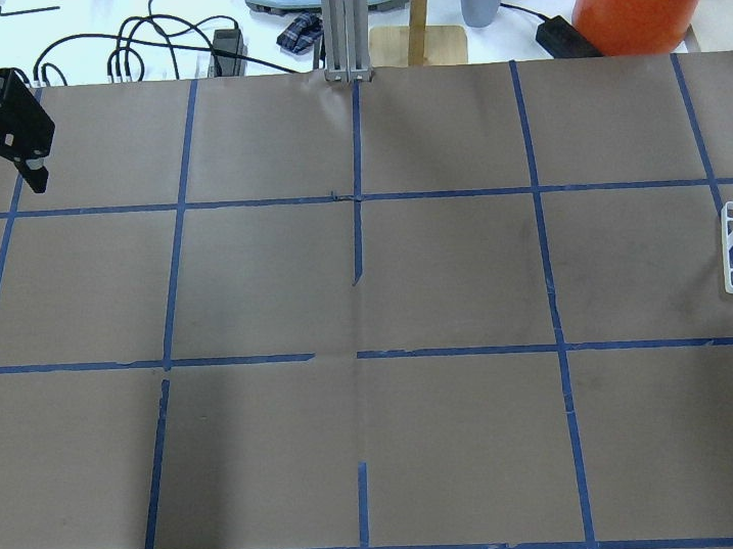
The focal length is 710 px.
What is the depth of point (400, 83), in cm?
106.2
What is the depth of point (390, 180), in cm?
99.0
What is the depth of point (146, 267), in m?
0.95
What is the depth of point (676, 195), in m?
0.95
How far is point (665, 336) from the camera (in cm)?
87.2
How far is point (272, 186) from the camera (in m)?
1.00
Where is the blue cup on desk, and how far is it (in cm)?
(476, 12), 118.0 cm
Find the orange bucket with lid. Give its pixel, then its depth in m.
(617, 28), 1.100 m
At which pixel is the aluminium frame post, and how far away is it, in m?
(346, 21), 0.973 m
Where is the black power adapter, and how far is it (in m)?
(228, 57), 1.176 m
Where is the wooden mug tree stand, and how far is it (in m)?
(420, 43), 1.143 m
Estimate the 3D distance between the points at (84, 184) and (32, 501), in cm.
45.9
